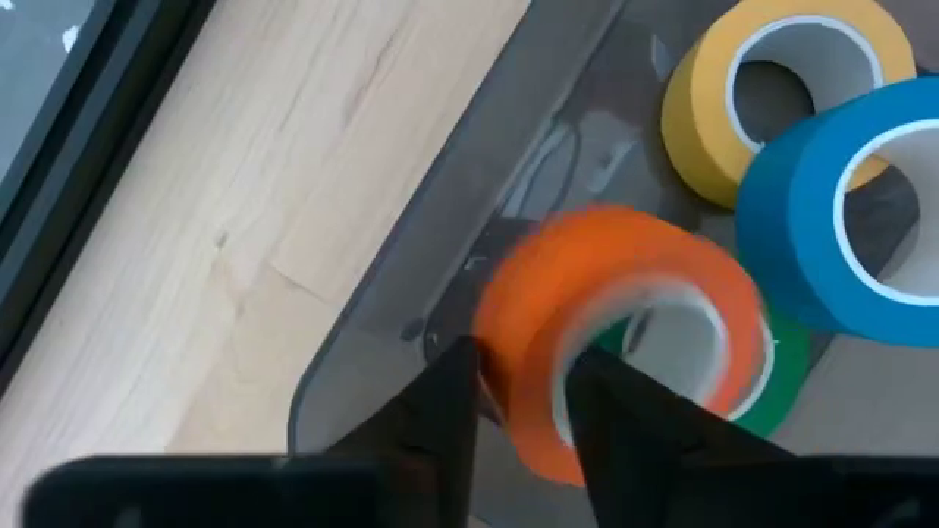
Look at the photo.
Prompt: To move the yellow roll at pixel (x=748, y=88) toward the middle of the image, do I slide it right or left?
Response: Left

Prompt: If this photo were flipped upside down, would the yellow roll at pixel (x=748, y=88) appear above the orange tape roll at pixel (x=616, y=294)?
Response: No

Prompt: Does the right half of the photo contain more or less of the yellow roll at pixel (x=748, y=88) than the left half?
Response: More

Prompt: Rebuilding this photo as paper cutout layers, should the orange tape roll at pixel (x=616, y=294) be placed behind the yellow roll at pixel (x=748, y=88)?
Response: No

